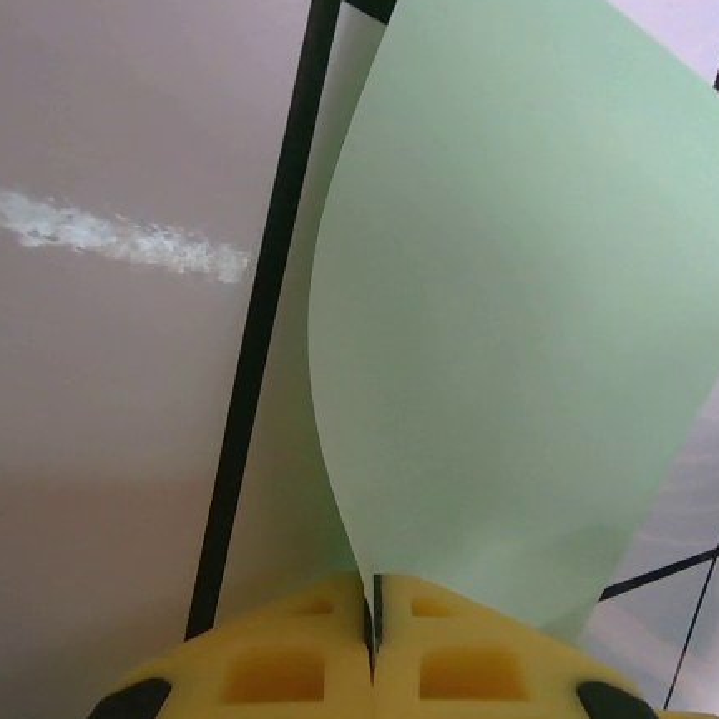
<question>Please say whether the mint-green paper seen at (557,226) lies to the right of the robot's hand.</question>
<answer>Yep</answer>
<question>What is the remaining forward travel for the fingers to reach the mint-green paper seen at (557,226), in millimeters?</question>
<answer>I'd say 42 millimeters.</answer>
